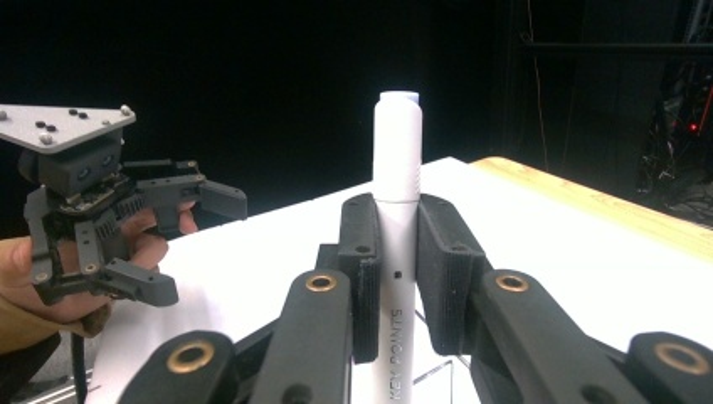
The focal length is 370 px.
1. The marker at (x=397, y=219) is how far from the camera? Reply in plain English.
Seen from the camera, the marker at (x=397, y=219) lies at a depth of 9.9 cm.
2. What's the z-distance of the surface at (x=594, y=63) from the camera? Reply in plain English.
The camera is separated from the surface at (x=594, y=63) by 141.6 cm.
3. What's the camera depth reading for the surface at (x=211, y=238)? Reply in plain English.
In this image, the depth of the surface at (x=211, y=238) is roughly 45.9 cm.
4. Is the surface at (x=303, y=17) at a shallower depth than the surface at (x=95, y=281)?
No
